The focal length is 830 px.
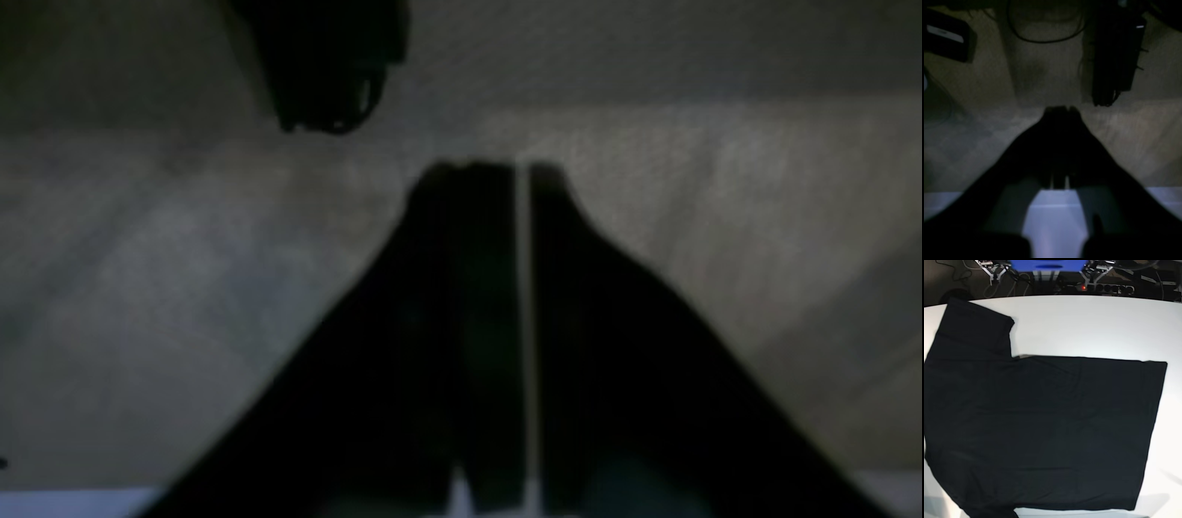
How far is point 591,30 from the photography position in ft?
2.134

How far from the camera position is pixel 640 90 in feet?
2.261

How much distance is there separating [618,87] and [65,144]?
0.467m

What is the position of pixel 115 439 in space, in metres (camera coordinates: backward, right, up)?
(-1.064, -0.430, -0.227)

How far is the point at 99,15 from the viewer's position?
2.088ft

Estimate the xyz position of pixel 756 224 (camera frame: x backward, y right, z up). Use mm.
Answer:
(-793, 290, 34)

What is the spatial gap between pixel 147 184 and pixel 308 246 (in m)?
0.151

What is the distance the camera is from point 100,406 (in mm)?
1013

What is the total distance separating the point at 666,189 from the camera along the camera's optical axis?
764mm

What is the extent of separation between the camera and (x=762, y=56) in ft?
2.176

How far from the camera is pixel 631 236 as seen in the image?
0.809 meters

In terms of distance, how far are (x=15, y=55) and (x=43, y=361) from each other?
1.355 ft

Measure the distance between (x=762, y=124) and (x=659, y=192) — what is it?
111 mm

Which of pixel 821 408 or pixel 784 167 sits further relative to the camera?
pixel 821 408

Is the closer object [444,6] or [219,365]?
[444,6]

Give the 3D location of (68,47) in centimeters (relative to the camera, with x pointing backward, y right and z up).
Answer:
(-65.6, -29.6, 16.0)

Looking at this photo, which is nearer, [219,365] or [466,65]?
[466,65]

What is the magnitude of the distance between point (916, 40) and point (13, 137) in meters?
0.746

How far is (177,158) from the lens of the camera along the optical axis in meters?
0.735

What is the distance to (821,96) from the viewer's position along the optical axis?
68.8cm

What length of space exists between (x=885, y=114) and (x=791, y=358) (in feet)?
1.139
